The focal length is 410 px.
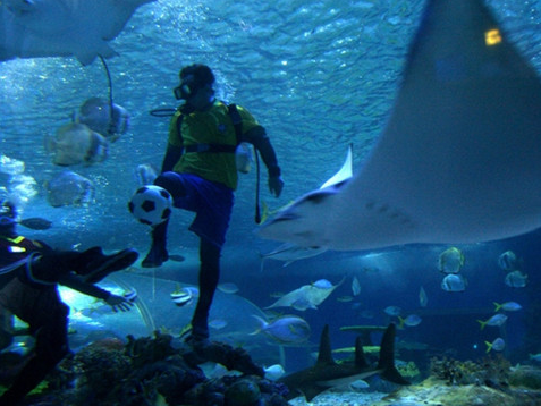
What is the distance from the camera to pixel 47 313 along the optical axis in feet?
10.9

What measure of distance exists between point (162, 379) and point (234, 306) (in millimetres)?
9797

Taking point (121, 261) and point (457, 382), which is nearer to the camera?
point (121, 261)

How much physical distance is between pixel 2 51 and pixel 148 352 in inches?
151

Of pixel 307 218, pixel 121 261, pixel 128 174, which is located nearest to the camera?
pixel 307 218

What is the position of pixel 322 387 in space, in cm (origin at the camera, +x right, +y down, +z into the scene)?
(59, 229, 519)

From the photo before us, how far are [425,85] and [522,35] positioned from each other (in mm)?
8399

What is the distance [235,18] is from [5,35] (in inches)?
166

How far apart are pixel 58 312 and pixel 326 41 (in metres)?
7.16

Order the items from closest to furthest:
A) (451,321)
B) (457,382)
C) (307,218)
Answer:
(307,218) < (457,382) < (451,321)

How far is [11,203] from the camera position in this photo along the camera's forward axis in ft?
14.4

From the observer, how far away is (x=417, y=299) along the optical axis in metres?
27.6

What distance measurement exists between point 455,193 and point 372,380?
10.9 metres

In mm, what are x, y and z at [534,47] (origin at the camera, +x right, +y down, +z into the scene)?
(4896, -2952, 9349)

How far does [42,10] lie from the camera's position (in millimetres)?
3934

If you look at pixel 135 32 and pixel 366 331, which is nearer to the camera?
pixel 135 32

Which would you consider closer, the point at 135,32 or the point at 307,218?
the point at 307,218

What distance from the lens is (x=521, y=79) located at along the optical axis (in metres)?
1.95

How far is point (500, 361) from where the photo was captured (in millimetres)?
6714

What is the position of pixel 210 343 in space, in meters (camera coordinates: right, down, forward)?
(-0.66, 1.50, 4.27)

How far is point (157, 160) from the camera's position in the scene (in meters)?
11.9

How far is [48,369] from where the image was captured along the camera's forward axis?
126 inches

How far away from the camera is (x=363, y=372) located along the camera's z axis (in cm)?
488
